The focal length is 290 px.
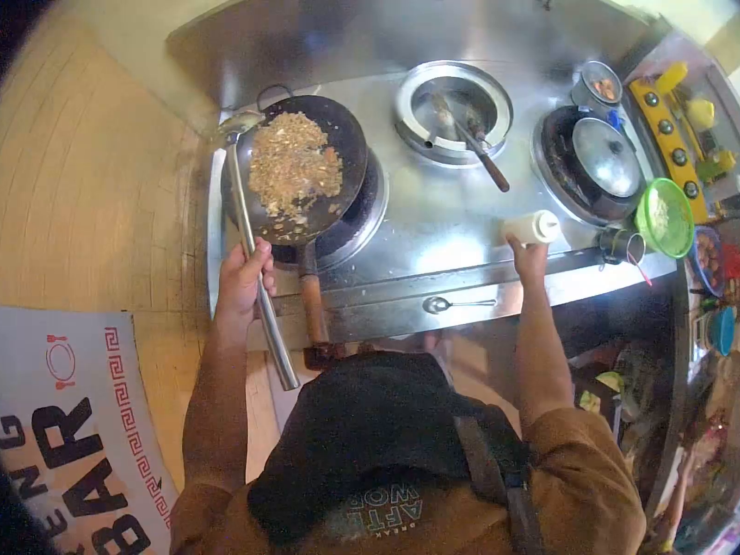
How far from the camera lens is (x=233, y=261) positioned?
367mm

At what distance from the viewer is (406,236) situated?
64.5 cm

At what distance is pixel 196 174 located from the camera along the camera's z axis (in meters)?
0.875

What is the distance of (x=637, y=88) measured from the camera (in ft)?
1.452

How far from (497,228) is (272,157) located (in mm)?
568

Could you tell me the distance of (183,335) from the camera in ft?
2.426

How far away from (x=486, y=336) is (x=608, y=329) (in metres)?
0.570

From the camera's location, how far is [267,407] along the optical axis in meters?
1.169

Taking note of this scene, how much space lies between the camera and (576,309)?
96.5 centimetres

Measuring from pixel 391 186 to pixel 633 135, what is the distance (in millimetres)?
831

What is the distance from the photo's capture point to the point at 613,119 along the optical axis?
0.562 meters

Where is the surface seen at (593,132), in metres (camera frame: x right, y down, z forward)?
(0.541, -0.360, 0.469)

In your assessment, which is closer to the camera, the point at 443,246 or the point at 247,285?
the point at 247,285

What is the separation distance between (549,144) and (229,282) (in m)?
0.768

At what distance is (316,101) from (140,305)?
2.302ft

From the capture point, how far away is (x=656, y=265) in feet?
1.534

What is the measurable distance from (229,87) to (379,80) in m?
0.536

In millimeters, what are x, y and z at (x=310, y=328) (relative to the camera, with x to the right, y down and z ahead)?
(-108, 91, 501)

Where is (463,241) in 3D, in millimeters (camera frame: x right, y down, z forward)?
(218, -86, 642)
